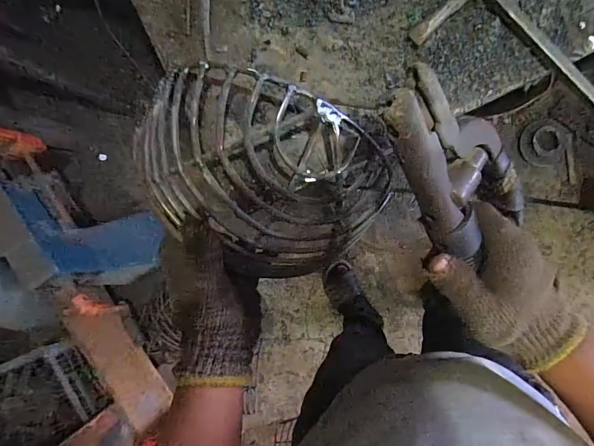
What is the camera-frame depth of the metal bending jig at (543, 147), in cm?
113.4
